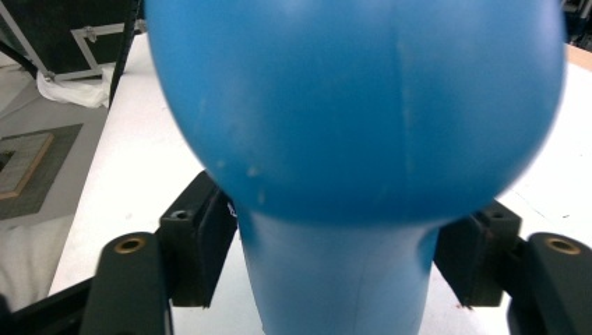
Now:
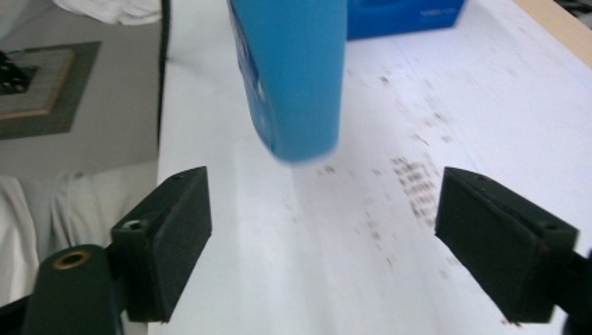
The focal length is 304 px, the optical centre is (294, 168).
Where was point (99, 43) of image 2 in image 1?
[80, 126]
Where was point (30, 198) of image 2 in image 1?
out of view
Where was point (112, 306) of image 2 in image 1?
on the gripper
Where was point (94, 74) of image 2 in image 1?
[72, 153]
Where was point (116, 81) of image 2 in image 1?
hidden
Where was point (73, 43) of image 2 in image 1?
[54, 128]
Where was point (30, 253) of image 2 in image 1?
out of view
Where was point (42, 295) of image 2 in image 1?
on the gripper
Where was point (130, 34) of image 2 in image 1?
hidden
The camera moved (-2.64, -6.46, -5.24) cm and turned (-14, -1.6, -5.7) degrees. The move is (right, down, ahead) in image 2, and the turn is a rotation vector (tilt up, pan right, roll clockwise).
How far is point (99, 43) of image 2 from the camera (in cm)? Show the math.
Match in image 1: (80, 126)
Lens distortion: small
With the camera's turn undone = (80, 126) rotated by (14, 1.6, 5.7) degrees = (86, 25)
Shift in y = 25 - 43 = -18 px
Pixels from centre = 25 - 168 = -143 px
Depth = (focal length * move down - pixels from centre * move ahead) / shift = (304 * (-6.46) - (-143) * (-5.24)) / (-18) = (-1963.84 - 749.32) / (-18) = -2713.16 / (-18) = 150.7 cm
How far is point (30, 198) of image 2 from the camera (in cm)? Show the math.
Match in image 1: out of view, so can't triangulate
Depth: about 37.4 cm
